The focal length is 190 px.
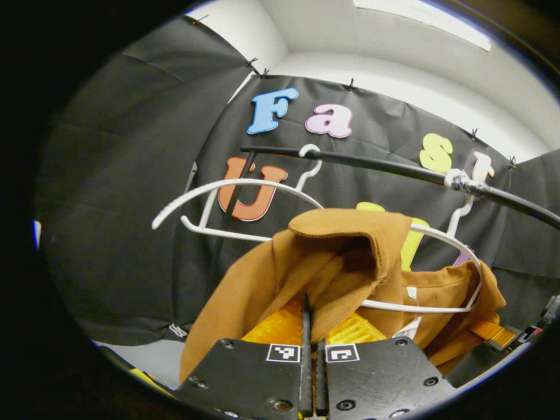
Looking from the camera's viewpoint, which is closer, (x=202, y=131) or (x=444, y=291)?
(x=444, y=291)

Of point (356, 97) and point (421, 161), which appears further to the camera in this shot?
point (356, 97)

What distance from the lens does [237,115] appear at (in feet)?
2.84

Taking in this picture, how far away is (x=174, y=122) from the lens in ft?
2.22

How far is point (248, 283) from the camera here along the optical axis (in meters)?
0.15

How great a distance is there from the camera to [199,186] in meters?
0.87

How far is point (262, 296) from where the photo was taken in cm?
14.5

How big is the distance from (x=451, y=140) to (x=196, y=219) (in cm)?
131.7

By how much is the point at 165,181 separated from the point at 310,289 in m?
0.87

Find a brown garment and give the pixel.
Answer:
(339, 256)

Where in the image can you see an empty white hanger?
(216, 185)

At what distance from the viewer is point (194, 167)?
2.912ft

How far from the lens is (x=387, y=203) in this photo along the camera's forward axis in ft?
2.04

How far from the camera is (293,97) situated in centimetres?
81.4

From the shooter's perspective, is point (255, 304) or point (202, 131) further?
point (202, 131)

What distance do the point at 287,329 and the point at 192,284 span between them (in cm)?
95.3

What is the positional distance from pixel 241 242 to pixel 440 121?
1174 millimetres

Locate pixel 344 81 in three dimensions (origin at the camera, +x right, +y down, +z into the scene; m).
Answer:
(0.317, -0.833, 0.774)

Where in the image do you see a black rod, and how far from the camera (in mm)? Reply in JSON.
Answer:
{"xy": [380, 166], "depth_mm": 209}

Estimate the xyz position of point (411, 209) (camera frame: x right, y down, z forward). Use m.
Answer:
(0.499, -0.006, 0.586)
